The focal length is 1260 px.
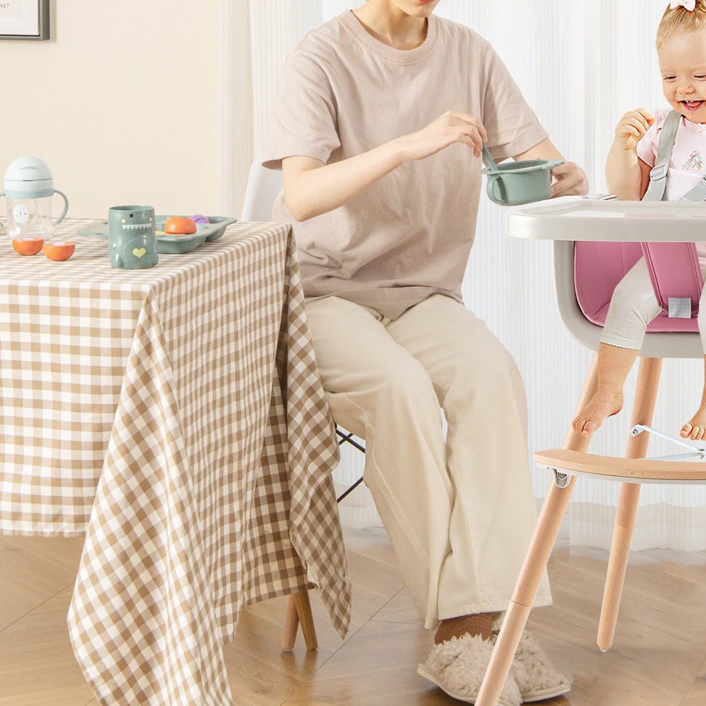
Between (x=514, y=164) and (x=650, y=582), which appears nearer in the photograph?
(x=514, y=164)

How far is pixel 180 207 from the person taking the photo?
123 inches

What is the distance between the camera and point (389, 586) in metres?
2.54

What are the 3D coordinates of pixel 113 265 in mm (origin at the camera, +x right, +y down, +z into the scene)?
(-332, -122, 1772)

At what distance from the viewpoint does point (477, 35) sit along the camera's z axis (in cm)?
232

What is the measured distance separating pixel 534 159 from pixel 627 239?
0.57m

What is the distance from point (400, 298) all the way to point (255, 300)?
1.21 feet

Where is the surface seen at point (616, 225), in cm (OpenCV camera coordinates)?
(31, -15, 149)

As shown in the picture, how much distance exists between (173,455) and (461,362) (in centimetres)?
60

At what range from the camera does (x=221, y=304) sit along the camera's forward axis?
1.84 metres

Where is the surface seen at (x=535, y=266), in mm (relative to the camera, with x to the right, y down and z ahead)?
(403, -190, 2767)

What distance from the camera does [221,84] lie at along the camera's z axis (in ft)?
9.62

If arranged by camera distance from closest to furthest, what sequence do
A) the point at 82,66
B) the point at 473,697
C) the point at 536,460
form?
the point at 536,460, the point at 473,697, the point at 82,66

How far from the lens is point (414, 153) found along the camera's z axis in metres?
1.93

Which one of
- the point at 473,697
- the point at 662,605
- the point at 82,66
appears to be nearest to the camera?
the point at 473,697

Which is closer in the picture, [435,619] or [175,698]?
[175,698]

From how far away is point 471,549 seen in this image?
198cm

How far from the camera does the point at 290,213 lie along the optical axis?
7.02ft

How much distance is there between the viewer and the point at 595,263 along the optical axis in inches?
74.6

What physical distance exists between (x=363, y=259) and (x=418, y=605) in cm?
61

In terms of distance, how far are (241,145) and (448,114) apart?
3.66 feet

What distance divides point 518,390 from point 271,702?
646mm

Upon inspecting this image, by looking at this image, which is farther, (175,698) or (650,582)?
(650,582)
